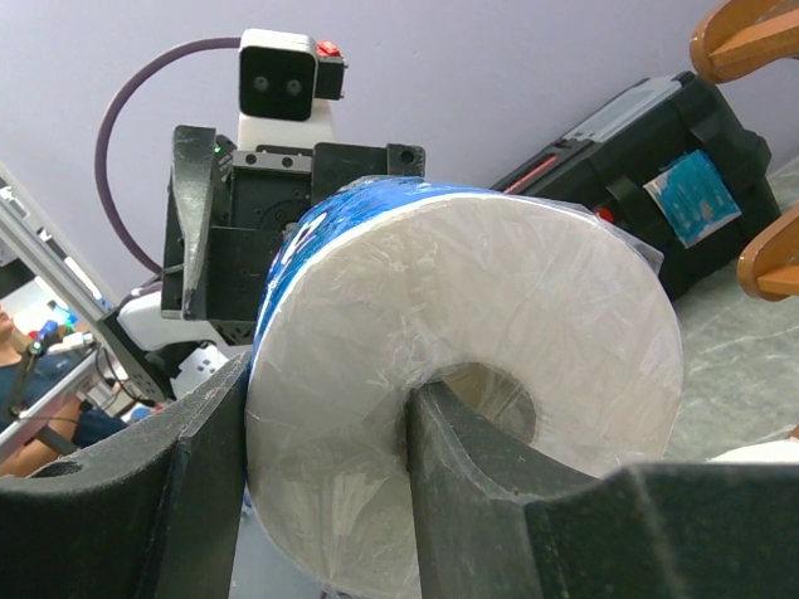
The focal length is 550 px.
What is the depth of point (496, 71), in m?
0.749
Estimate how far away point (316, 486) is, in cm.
12.7
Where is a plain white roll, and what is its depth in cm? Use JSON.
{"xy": [437, 277], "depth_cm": 11.7}
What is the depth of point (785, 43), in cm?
27.0
